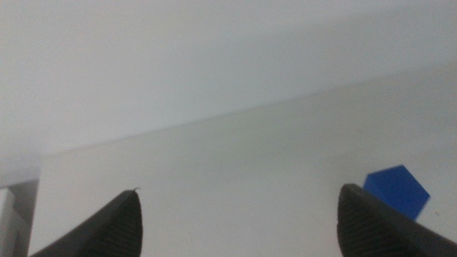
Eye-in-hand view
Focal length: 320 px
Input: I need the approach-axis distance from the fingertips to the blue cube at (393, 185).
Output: about 22.8 centimeters
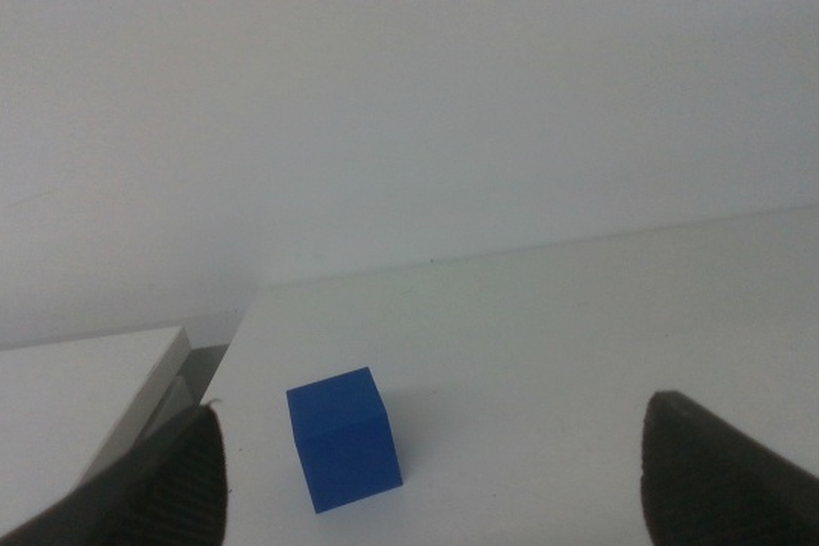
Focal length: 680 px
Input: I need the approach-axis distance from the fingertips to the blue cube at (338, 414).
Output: about 21.4 centimeters
